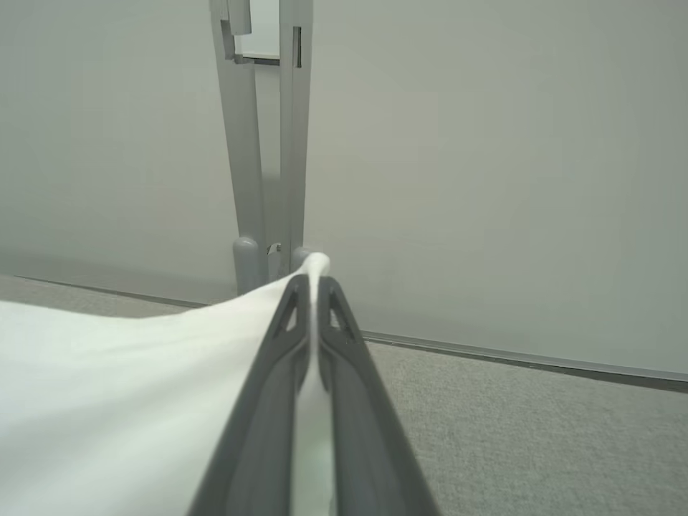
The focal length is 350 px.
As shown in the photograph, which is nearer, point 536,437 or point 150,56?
point 536,437

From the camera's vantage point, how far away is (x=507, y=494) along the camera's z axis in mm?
182

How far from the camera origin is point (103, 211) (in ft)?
1.554

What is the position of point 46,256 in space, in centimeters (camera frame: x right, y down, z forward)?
(-50.0, -0.2, 52.9)

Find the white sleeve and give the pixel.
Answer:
[92, 373]

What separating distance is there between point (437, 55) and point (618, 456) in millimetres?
340

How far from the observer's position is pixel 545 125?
1.259 feet

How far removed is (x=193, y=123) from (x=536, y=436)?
1.404ft

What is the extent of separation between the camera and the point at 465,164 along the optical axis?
0.413 metres

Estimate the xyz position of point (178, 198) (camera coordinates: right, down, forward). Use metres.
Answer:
(-0.226, -0.081, 0.458)

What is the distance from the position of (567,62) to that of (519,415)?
320 millimetres

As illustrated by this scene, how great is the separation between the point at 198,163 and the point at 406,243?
0.948 ft

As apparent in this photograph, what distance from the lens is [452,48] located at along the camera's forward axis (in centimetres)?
34.3

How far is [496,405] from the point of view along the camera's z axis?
228 mm

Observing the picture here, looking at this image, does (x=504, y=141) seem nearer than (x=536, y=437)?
No

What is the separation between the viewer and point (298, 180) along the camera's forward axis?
434 millimetres

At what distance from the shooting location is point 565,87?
1.185 ft

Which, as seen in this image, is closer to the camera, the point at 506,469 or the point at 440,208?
the point at 506,469
